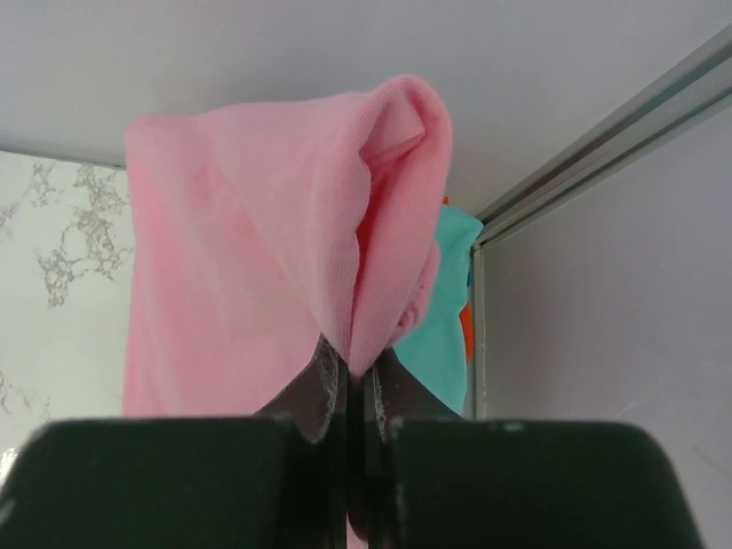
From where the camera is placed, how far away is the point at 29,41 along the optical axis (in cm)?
29.0

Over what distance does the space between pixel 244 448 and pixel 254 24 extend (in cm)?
29.2

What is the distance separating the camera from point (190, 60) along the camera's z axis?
0.981 feet

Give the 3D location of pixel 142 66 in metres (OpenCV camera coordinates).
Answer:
(-0.154, -0.145, 0.307)

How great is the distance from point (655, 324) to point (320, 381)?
29.7 cm

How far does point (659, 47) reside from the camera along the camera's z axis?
0.269 m

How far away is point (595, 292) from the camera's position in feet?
1.196

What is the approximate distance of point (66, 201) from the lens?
1.350 ft

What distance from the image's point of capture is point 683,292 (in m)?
0.289

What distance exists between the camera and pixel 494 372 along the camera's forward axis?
495mm

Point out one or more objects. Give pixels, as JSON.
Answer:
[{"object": "pink shirt", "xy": [263, 252]}]

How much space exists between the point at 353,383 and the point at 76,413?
14.78 inches

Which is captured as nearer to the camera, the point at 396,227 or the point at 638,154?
the point at 396,227

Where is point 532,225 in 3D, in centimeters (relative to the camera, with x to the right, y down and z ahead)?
(17.3, -5.1, 45.7)

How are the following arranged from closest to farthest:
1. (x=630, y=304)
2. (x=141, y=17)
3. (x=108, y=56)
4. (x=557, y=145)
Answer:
(x=141, y=17)
(x=108, y=56)
(x=630, y=304)
(x=557, y=145)

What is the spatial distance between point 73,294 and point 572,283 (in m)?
0.442

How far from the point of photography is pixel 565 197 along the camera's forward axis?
1.333 feet

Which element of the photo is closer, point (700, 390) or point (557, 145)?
point (700, 390)
